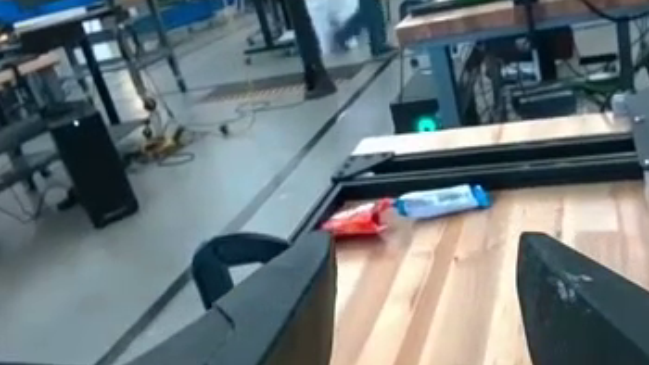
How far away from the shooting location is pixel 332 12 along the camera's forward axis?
210.90 inches

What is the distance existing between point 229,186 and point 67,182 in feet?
4.243

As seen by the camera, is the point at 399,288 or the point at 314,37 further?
the point at 314,37

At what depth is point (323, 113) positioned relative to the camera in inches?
163.21

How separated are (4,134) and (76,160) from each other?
0.505m

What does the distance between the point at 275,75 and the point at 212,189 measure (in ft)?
7.658

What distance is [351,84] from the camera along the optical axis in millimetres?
4685

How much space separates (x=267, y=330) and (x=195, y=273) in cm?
52.3

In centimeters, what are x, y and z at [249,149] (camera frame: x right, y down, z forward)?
(-46.6, -21.6, 387.3)

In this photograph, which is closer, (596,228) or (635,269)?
(635,269)

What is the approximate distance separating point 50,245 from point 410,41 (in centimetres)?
243.5

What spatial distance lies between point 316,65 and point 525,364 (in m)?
4.518

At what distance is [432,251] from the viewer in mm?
529

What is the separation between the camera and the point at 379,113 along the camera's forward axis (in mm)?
3844

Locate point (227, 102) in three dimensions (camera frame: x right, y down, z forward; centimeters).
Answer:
(-80.4, -67.5, 512.3)

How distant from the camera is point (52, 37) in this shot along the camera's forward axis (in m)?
3.979

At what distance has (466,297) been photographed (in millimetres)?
455

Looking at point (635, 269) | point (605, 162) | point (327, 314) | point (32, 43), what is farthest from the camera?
point (32, 43)

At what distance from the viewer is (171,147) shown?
4317 millimetres

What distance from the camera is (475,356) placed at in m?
0.395

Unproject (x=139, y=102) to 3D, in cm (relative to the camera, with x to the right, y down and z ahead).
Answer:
(-150.1, -66.1, 506.5)

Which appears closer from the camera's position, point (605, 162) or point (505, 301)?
point (505, 301)

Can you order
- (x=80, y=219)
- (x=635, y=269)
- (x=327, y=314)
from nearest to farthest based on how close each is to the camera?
(x=327, y=314)
(x=635, y=269)
(x=80, y=219)
